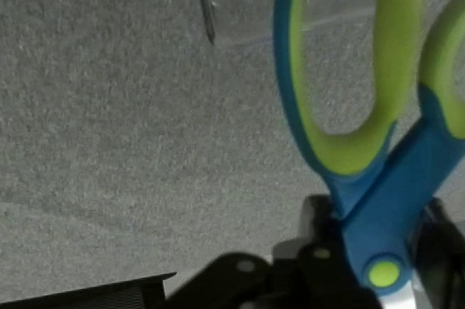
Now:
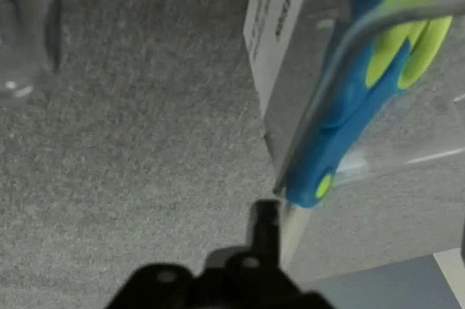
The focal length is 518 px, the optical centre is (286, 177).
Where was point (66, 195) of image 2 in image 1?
[80, 113]
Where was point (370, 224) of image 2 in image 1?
hidden
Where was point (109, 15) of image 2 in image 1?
out of view
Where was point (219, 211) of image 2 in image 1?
[227, 142]
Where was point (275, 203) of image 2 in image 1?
on the gripper
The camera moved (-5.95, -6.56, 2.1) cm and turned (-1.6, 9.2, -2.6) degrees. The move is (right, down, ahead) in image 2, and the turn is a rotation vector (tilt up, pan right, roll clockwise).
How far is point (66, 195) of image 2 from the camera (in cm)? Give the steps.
Same point in image 1: (80, 113)
Lens distortion: small
Corrected for the turn = (80, 113) rotated by (1.6, -9.2, 2.6) degrees = (-21, 80)
Disparity in y = 80 - 195 = -115 px
Pixels from centre = 80 - 177 = -97 px
Depth = (focal length * move down - pixels from centre * move ahead) / disparity = (518 * (-6.56) - (-97) * 2.1) / (-115) = (-3398.08 - (-203.7)) / (-115) = -3194.38 / (-115) = 27.8 cm
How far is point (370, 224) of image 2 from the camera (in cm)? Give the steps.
Same point in image 1: hidden, so can't triangulate
Estimated depth ≈ 51.7 cm
